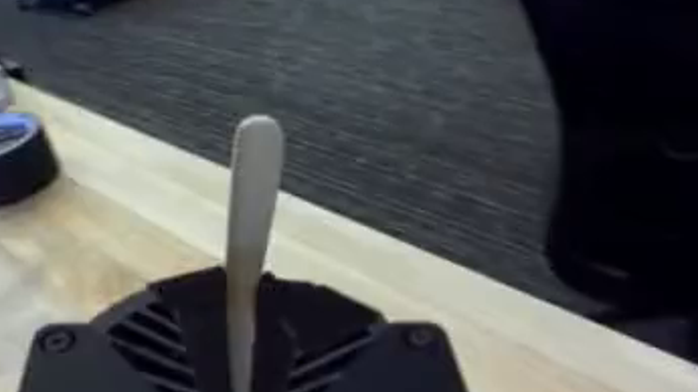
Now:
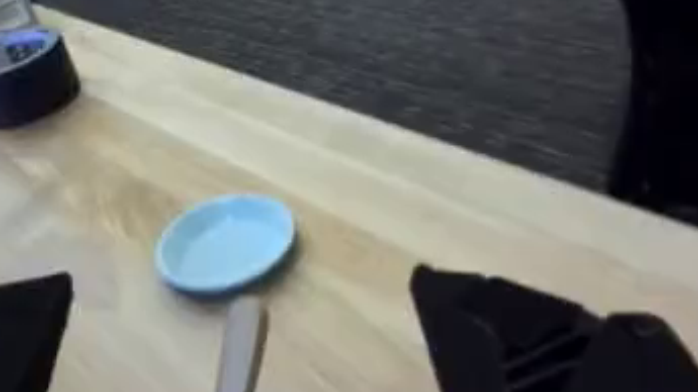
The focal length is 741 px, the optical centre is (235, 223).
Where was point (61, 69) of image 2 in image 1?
[43, 155]
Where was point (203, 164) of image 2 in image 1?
[181, 251]
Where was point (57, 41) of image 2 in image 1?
[38, 127]
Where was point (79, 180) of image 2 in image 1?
[65, 263]
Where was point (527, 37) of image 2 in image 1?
[466, 93]
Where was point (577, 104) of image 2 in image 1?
[513, 159]
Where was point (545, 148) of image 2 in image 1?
[484, 201]
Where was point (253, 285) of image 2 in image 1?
hidden
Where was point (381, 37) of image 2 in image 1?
[329, 89]
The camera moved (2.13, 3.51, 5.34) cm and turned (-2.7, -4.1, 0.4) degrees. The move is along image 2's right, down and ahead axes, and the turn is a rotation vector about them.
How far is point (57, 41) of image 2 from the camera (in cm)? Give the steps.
In image 1: (38, 127)
Lens distortion: small
Corrected for the turn = (38, 127) rotated by (2.7, 4.1, -0.4) degrees = (92, 94)
Parallax in y = 94 − 41 = 53 px
Pixels from centre = 94 − 223 = -129 px
Depth = (focal length × move down − pixels from centre × move ahead) ÷ parallax = (741 × 3.51 − (-129) × 5.34) ÷ 53 = (2600.91 − (-688.86)) ÷ 53 = 3289.77 ÷ 53 = 62.1 cm
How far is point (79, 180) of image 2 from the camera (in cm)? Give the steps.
In image 1: (65, 263)
Lens distortion: small
Corrected for the turn = (65, 263) rotated by (2.7, 4.1, -0.4) degrees = (120, 229)
Parallax in y = 229 − 180 = 49 px
Pixels from centre = 229 − 223 = 6 px
Depth = (focal length × move down − pixels from centre × move ahead) ÷ parallax = (741 × 3.51 − 6 × 5.34) ÷ 49 = (2600.91 − 32.04) ÷ 49 = 2568.87 ÷ 49 = 52.4 cm
